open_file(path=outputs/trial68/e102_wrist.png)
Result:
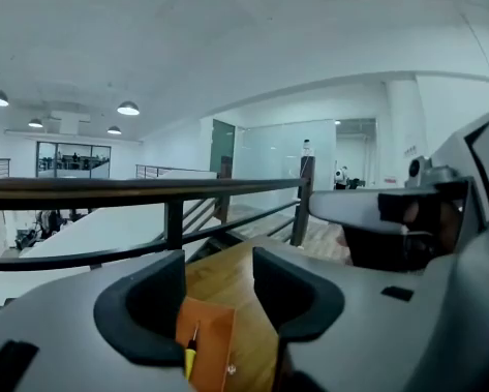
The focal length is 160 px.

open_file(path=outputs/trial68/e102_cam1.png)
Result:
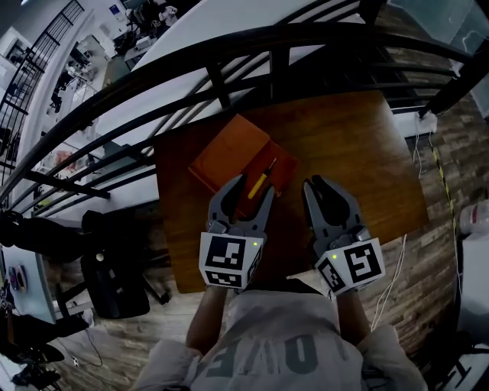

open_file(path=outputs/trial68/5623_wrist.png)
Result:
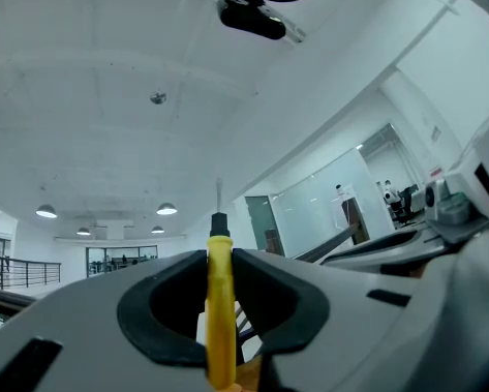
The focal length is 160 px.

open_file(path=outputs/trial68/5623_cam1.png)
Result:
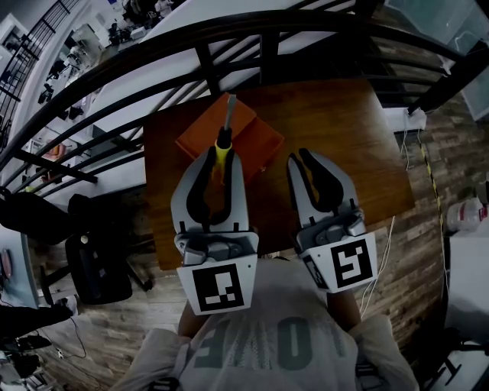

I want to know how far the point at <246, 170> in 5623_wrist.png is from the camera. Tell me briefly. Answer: Maybe 2.67 meters.
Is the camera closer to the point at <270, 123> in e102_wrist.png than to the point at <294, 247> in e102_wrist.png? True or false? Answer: false
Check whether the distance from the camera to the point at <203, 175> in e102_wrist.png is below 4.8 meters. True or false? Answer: true
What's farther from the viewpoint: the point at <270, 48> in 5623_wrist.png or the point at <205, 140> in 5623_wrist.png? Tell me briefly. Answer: That's the point at <205, 140> in 5623_wrist.png.
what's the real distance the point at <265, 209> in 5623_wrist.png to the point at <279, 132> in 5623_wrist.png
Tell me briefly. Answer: Just about 2.37 meters.
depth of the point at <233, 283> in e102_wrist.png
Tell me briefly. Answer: Estimated at 0.42 meters.
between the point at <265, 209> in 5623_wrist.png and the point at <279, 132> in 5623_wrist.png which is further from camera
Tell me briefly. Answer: The point at <265, 209> in 5623_wrist.png lies farther out.
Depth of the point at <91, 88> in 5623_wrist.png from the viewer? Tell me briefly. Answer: That's 1.24 meters.
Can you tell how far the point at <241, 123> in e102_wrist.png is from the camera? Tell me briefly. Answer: I'd say 4.02 meters.
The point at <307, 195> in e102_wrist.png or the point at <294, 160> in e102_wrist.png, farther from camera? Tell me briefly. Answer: the point at <294, 160> in e102_wrist.png
